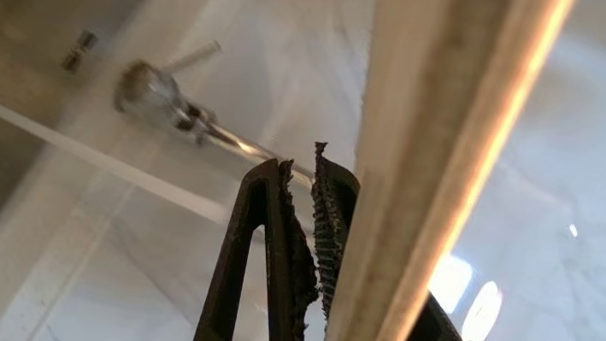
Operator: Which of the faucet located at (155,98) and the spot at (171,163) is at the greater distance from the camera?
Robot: the spot at (171,163)
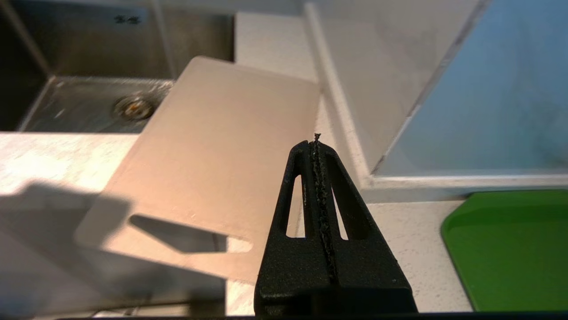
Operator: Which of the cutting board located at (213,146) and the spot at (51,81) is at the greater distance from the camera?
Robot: the spot at (51,81)
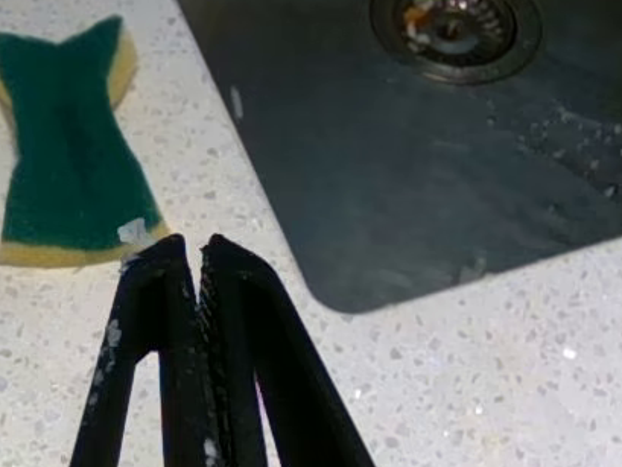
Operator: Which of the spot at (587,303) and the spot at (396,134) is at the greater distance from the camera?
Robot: the spot at (396,134)
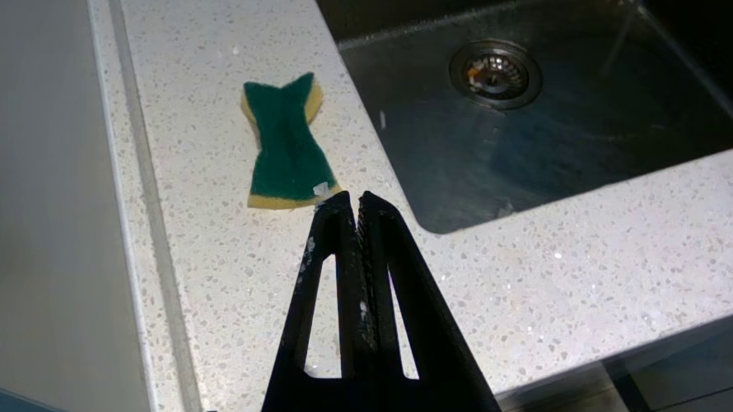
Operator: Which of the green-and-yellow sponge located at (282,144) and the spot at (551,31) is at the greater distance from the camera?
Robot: the spot at (551,31)
